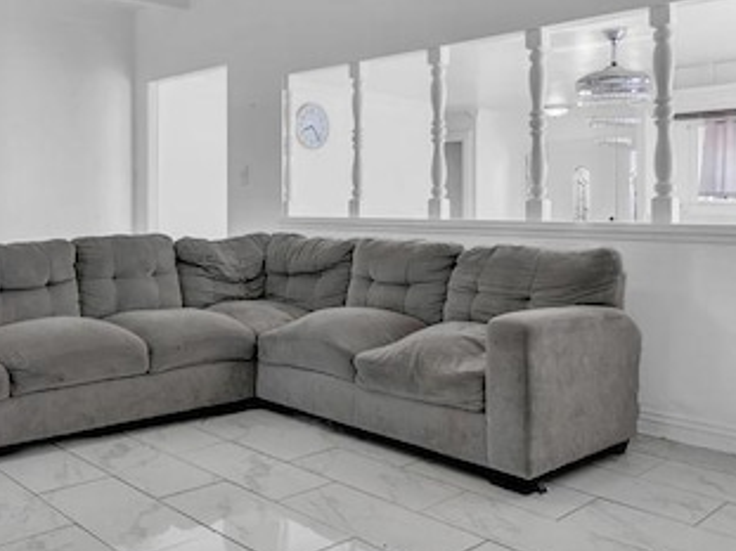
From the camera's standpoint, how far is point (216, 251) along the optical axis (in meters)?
4.46

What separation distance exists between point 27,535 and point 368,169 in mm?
6980

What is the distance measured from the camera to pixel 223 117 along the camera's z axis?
7130mm

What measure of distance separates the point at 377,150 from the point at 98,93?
11.8 ft

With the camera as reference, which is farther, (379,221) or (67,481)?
(379,221)

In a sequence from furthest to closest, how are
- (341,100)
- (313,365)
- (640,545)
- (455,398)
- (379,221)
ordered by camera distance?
(341,100)
(379,221)
(313,365)
(455,398)
(640,545)

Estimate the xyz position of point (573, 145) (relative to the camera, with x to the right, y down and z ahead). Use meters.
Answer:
(2.46, -1.61, 10.30)

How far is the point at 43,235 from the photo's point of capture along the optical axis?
598cm

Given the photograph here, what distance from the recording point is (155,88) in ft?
21.1

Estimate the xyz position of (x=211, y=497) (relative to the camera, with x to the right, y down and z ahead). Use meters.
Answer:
(-0.54, 0.77, 2.68)

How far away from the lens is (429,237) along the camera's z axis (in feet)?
15.1

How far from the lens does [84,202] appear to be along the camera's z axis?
620 centimetres

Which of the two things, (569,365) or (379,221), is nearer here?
(569,365)

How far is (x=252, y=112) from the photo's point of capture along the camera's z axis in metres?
5.56

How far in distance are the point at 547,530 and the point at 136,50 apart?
211 inches

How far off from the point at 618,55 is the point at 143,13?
4.29 metres

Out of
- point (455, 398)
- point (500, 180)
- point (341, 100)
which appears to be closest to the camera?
point (455, 398)

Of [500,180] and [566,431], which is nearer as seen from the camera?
[566,431]

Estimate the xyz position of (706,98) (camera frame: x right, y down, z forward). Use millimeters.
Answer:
(3127, -1683, 8122)

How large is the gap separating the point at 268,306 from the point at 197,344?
0.75 meters

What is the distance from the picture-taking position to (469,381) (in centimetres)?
298

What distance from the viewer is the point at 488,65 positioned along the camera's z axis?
7.37 metres

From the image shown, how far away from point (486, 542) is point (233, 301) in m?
2.33
